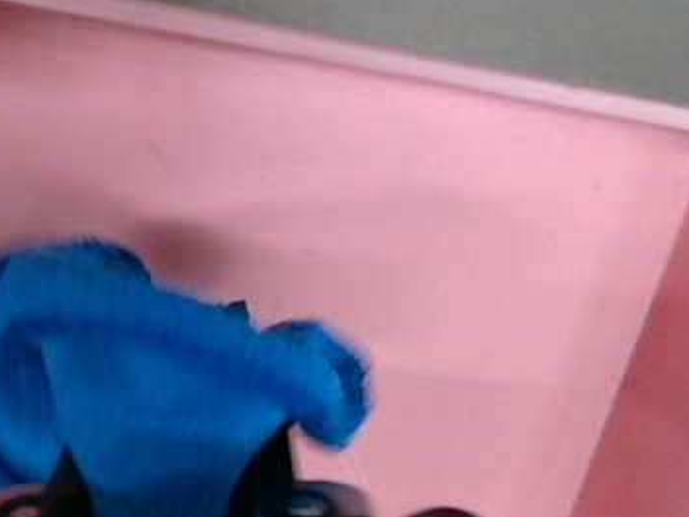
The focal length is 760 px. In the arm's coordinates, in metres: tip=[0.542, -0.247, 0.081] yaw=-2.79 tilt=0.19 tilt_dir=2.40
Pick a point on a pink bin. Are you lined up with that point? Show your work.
Pink bin: at (592, 288)
Where the gripper would land: (184, 449)
Error right in the image ≈ 0.145 m
Error up in the image ≈ -0.011 m, after correcting for the viewing angle (in raw pixels, the point is above the landing spot)
Image right, in the arm's axes = (cos(yaw), sin(yaw)) = (cos(-2.79), sin(-2.79)) = (-0.939, -0.344)
Image up, in the arm's axes = (-sin(yaw), cos(yaw)) = (0.344, -0.939)
Move = error right · image right + error up · image up = 0.145 · (-0.939, -0.344) + (-0.011) · (0.344, -0.939) = (-0.140, -0.040) m
Target = tip + move = (0.542, -0.247) + (-0.140, -0.040) = (0.402, -0.287) m
Length of the move = √((-0.140)² + (-0.040)²) = 0.146 m
Lined up (within 0.02 m)? 0.146 ≥ 0.02, so no
